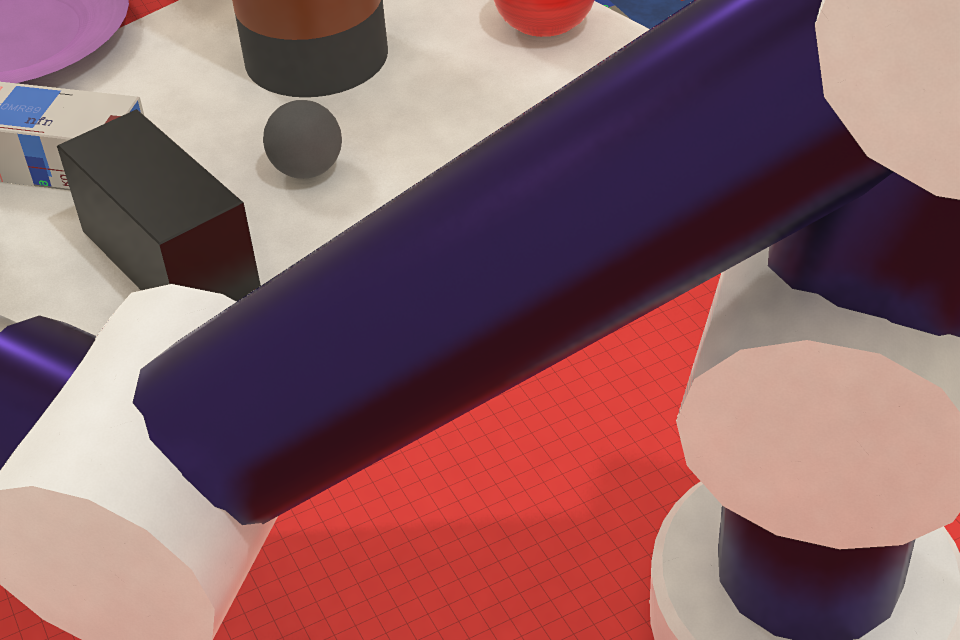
### For the ball at x=302, y=139 and the spot at pixel x=351, y=411, which is farther from the camera? Use a full sentence.
In terms of distance to the camera, between the ball at x=302, y=139 and the spot at pixel x=351, y=411 the larger belongs to the ball at x=302, y=139.

### Given the spot at pixel x=386, y=458 and the spot at pixel x=77, y=252, return the one closer to the camera. Use a full sentence.
Of the two, the spot at pixel x=386, y=458 and the spot at pixel x=77, y=252, the one nearest the camera is the spot at pixel x=386, y=458.

### What is the true 3D distance from the box at x=158, y=209 to the ball at x=302, y=139? Answer in cm. Use a full sentence.
The ball at x=302, y=139 lies at a distance from the box at x=158, y=209 of about 10.6 cm.

